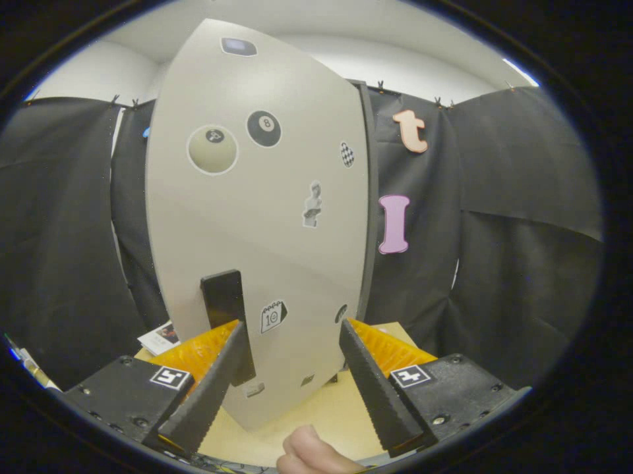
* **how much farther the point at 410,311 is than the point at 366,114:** 0.711 m.
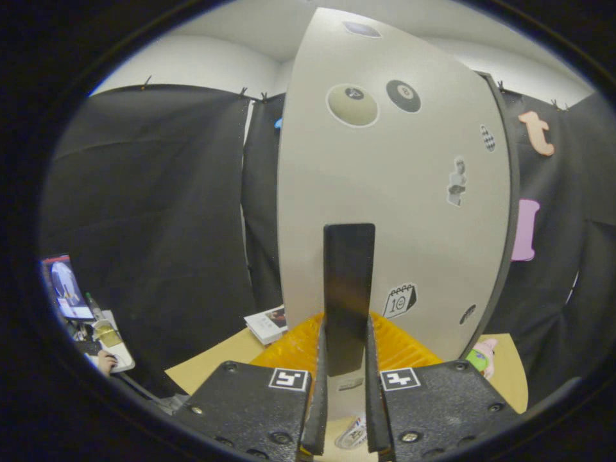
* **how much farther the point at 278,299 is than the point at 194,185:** 0.156 m.
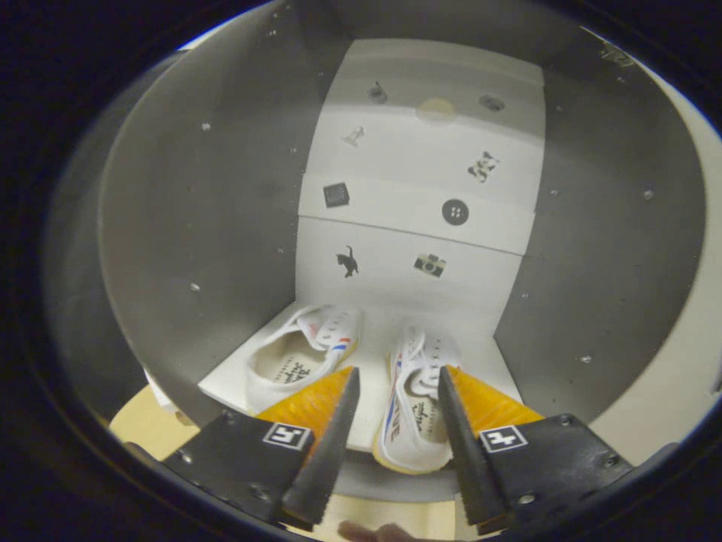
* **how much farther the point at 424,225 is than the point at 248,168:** 0.094 m.
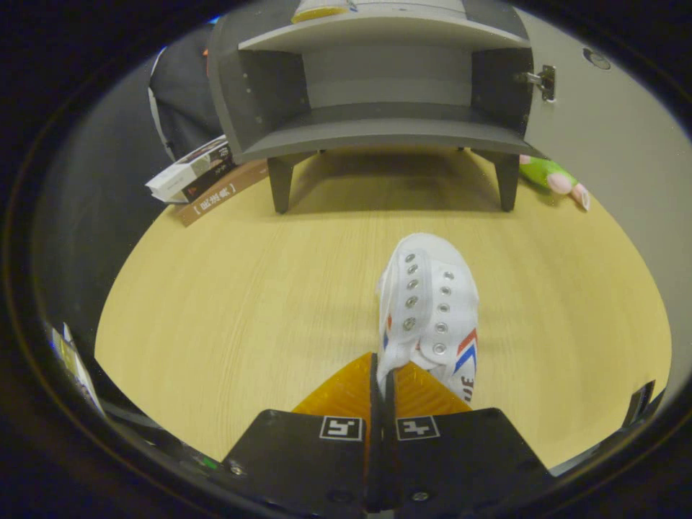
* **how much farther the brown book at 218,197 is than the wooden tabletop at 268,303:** 0.163 m.
